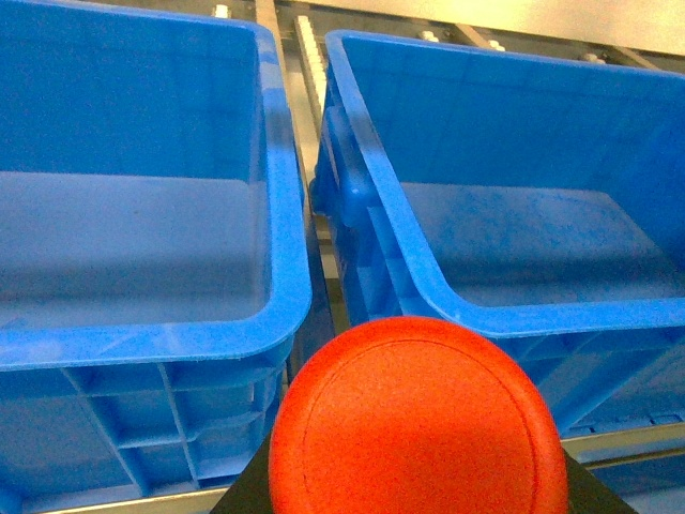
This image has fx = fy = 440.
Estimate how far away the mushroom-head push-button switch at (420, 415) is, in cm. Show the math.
Physical size: about 3.8 cm
Endpoints: (277, 415), (550, 415)
Size in the image = 550 - 277 = 273 px
Depth = focal length * physical size / size in the image = 440 * 3.8 / 273 = 6.1 cm
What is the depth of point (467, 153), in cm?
49.3
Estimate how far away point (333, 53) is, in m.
0.345
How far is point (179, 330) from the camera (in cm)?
13.6
